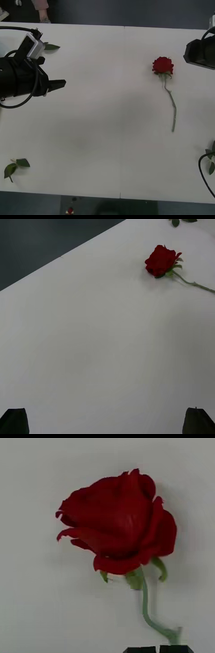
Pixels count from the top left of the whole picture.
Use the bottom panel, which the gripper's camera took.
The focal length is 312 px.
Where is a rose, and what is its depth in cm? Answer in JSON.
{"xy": [121, 520], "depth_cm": 21.8}
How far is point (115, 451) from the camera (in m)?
0.285
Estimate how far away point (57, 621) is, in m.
0.285
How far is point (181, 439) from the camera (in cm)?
27.4
